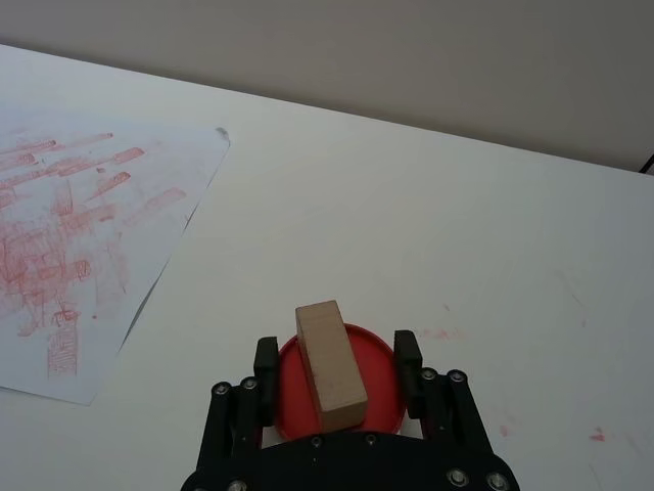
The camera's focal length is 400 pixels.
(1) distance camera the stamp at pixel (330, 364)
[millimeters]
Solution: Roughly 157 mm.
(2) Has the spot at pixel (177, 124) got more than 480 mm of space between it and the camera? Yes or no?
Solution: No.
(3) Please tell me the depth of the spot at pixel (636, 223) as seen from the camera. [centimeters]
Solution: Roughly 27.0 cm.
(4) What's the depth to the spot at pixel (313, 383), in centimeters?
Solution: Roughly 15.6 cm.
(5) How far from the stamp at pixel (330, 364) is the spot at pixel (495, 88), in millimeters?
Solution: Roughly 246 mm.
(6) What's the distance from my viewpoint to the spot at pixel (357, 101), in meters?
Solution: Roughly 0.338 m.
